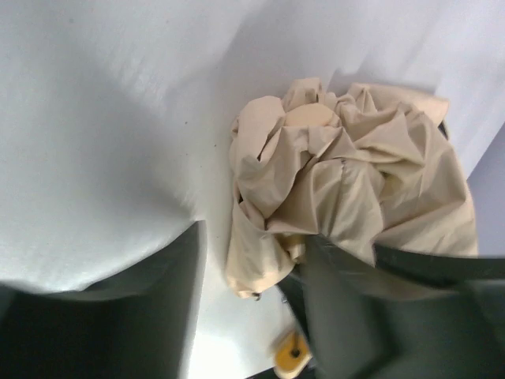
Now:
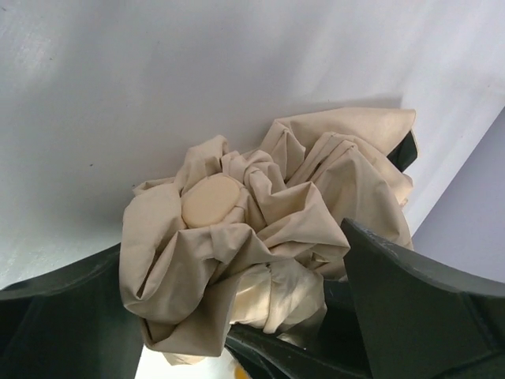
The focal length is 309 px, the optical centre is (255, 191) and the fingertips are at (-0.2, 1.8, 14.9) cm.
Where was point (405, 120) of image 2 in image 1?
[442, 106]
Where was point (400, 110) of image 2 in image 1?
[438, 97]
